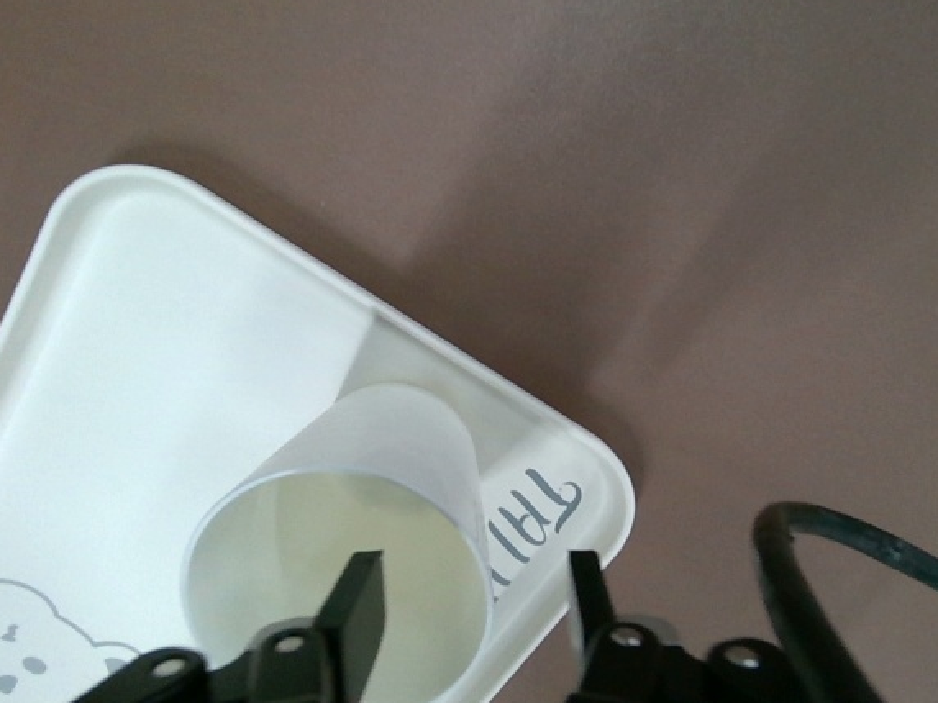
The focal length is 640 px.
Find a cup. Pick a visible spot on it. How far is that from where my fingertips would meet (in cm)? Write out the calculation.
Where the fingertips would meet: at (473, 580), depth ≈ 16.4 cm
Cup: at (377, 474), depth ≈ 14.3 cm
Ahead = object depth - fingertip depth = 14.3 - 16.4 = -2.1 cm
Right of the fingertips ≈ -2.0 cm
Down from the fingertips ≈ -3.2 cm
Straight-line distance = √(ahead² + right² + down²) = √((-2.1)² + (-2.0)² + (-3.2)²) = 4.3 cm
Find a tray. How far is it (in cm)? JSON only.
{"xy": [171, 340], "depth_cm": 22.1}
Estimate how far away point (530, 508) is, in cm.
24.1
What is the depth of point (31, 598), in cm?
25.5
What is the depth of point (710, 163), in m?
0.205
